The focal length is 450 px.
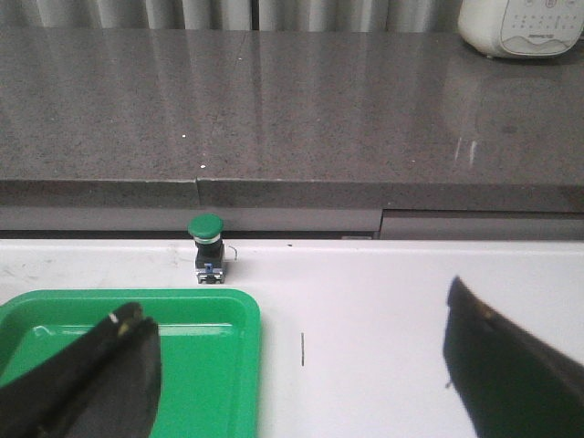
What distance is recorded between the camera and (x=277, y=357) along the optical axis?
441mm

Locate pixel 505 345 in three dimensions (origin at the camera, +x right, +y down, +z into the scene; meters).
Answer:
(0.041, 0.026, 0.087)

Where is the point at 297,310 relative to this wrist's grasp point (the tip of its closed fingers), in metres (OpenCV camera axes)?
(0.006, 0.079, 0.371)

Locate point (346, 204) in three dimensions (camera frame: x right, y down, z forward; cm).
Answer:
(6.9, -0.4, 54.5)

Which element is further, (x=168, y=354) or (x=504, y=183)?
(x=504, y=183)

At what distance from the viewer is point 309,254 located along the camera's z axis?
563 mm

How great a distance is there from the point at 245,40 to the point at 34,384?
98.2 cm

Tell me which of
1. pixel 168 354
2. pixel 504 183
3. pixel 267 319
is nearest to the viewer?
pixel 168 354

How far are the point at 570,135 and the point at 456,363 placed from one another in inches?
25.20

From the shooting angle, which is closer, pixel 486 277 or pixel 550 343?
pixel 550 343

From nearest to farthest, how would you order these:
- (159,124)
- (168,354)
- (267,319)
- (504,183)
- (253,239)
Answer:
(168,354)
(267,319)
(504,183)
(253,239)
(159,124)

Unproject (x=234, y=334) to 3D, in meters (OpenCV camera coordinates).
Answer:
(-0.056, 0.129, 0.460)

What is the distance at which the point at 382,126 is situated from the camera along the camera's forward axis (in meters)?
0.644

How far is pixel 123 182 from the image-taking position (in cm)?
52.3

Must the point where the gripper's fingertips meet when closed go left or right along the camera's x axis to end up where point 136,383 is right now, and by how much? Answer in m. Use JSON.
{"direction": "left", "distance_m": 0.038}

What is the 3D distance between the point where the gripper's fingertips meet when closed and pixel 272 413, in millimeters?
316

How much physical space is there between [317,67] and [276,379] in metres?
0.599

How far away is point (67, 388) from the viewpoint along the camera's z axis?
76 millimetres

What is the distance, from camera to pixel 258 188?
0.530m

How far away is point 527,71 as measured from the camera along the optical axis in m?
0.837

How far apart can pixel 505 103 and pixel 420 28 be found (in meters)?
0.430

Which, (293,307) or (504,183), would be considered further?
(504,183)

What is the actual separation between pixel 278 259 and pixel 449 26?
0.813 m

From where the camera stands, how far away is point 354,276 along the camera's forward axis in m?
0.531

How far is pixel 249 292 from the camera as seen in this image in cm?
51.0

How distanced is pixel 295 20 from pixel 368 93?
41.9 cm

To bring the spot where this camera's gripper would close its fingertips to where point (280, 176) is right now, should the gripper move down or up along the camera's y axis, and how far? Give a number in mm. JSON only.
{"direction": "up", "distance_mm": 70}
